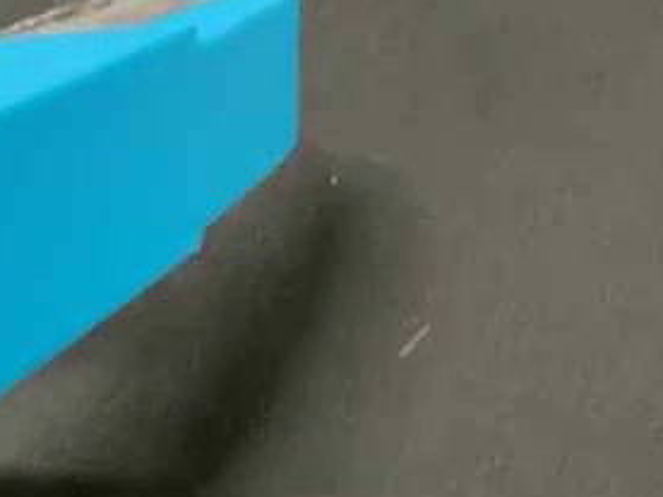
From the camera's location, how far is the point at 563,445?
0.198 m

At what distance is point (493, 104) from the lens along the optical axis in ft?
0.800

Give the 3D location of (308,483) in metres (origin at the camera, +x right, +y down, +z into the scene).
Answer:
(-0.004, 0.041, 0.185)

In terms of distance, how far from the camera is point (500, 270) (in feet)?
0.714

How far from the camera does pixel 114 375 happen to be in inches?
7.50

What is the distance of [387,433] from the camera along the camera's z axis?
19.3 cm

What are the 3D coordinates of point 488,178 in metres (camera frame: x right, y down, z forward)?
(0.034, -0.015, 0.231)

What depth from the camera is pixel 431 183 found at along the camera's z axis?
0.228 metres

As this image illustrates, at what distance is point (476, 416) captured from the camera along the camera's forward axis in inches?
7.80

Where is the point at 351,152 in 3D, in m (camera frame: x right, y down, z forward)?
(0.004, -0.021, 0.229)

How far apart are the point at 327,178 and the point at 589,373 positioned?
0.216 ft

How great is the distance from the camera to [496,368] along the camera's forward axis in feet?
0.671

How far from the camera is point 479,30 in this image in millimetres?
258

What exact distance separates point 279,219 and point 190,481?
5.9cm

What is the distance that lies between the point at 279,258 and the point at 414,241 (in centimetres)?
2.9

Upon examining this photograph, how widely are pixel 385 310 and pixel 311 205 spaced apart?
29 millimetres
